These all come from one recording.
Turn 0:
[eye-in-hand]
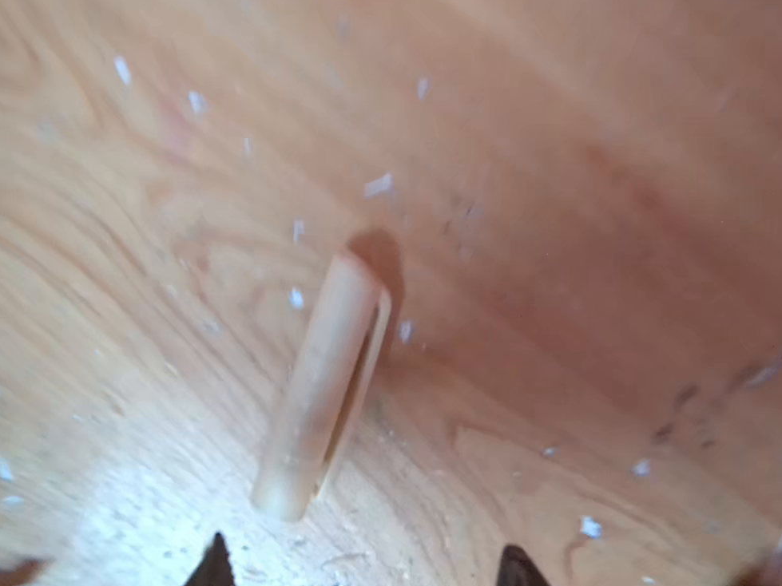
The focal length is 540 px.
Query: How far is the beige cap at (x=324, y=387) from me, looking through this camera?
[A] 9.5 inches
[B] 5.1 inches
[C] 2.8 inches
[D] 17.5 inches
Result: [B] 5.1 inches
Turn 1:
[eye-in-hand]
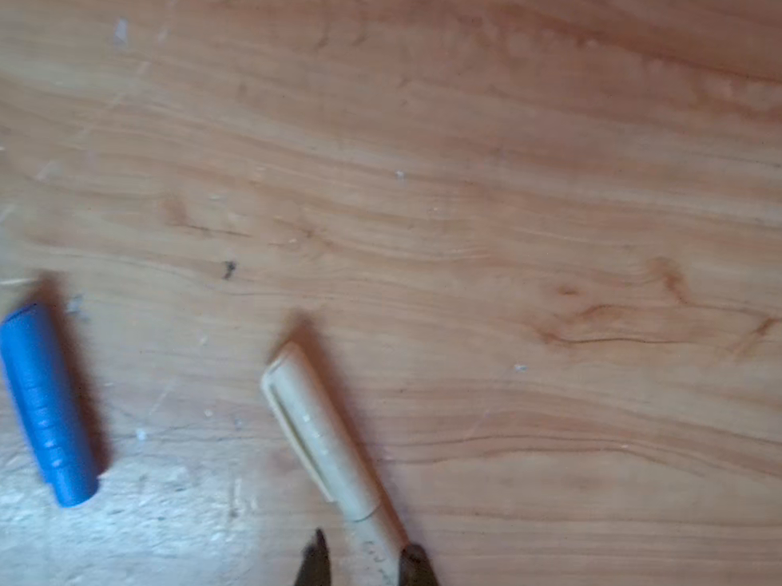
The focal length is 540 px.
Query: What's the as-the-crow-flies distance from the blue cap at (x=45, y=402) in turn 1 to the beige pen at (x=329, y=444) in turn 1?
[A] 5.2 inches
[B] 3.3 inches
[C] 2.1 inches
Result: [B] 3.3 inches
